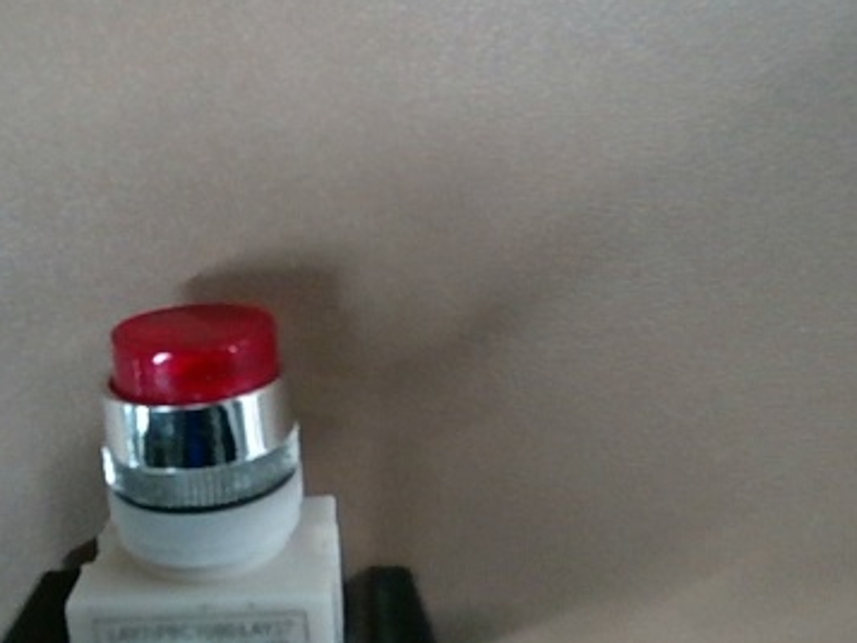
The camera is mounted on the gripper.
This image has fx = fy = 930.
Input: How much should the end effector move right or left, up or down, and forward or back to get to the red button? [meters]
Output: left 0.002 m / up 0.055 m / back 0.040 m
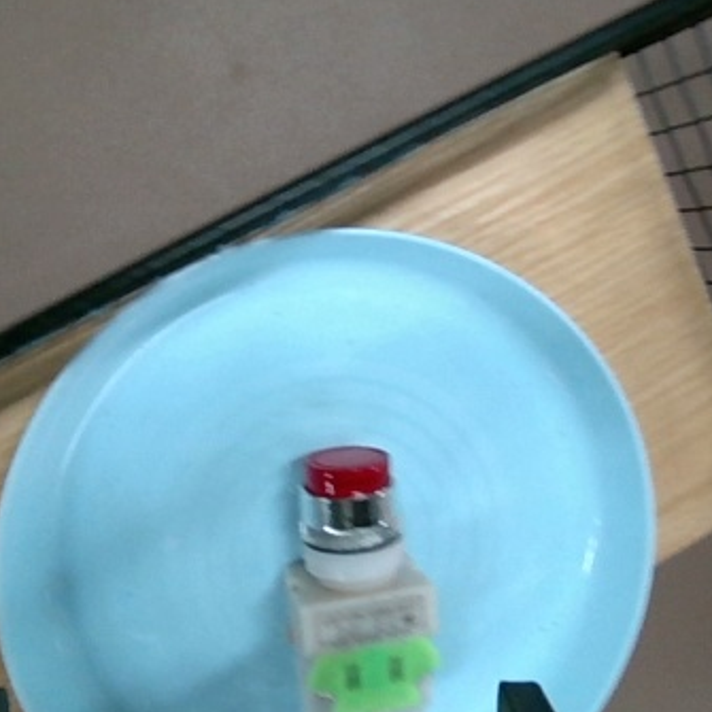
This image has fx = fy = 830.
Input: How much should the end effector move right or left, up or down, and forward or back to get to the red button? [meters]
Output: right 0.018 m / up 0.037 m / forward 0.052 m
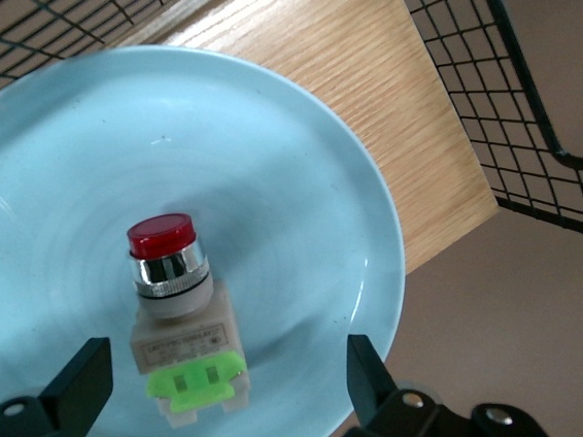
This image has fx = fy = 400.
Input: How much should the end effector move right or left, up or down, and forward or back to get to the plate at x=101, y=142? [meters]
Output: left 0.047 m / up 0.082 m / back 0.010 m
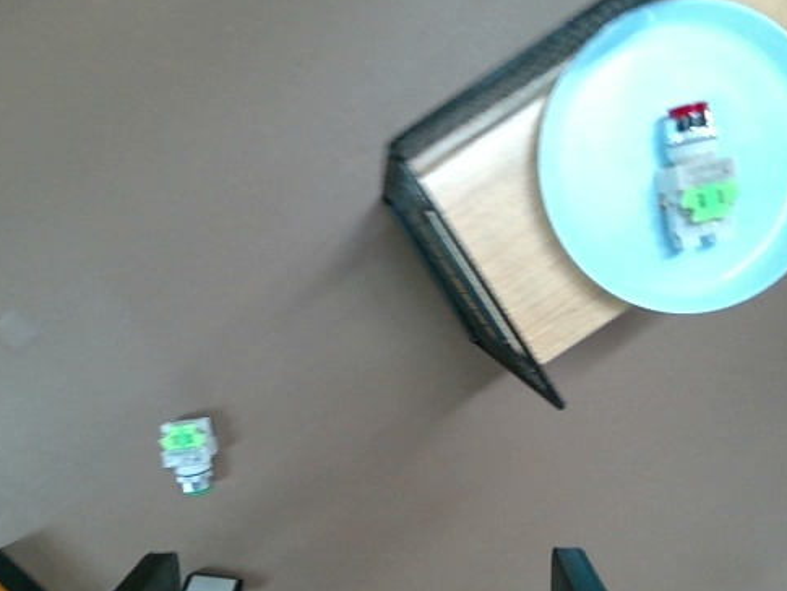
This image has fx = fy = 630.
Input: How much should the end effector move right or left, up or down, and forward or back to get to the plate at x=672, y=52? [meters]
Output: right 0.169 m / up 0.209 m / forward 0.233 m
